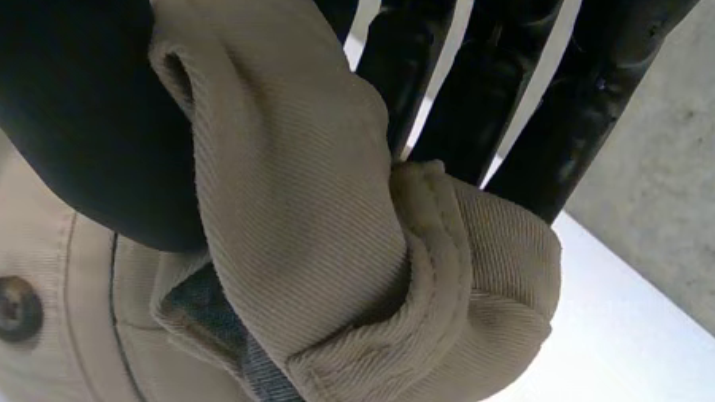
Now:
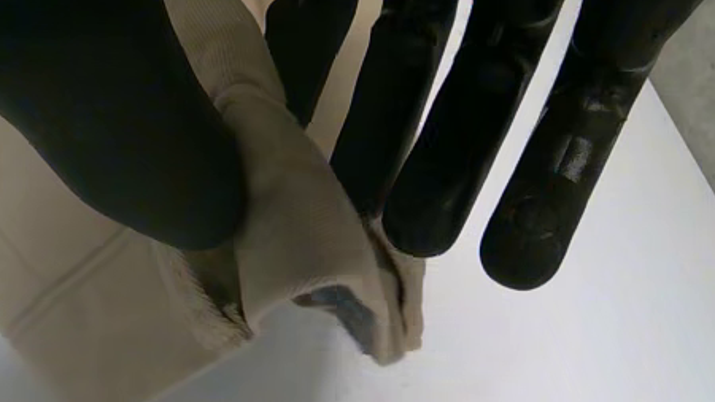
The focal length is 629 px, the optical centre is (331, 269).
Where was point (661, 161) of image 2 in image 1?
[622, 297]
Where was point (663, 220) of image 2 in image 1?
[648, 356]
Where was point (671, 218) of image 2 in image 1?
[654, 351]
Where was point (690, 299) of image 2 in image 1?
out of view
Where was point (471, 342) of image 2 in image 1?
out of view
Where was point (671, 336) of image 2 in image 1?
out of view
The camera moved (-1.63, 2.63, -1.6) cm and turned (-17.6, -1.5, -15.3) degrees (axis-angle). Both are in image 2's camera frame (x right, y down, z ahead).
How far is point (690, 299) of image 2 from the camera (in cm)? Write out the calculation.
Match in image 1: out of view, so can't triangulate
Depth: about 50.5 cm
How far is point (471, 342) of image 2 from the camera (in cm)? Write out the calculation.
Match in image 1: out of view, so can't triangulate
Depth: about 32.4 cm
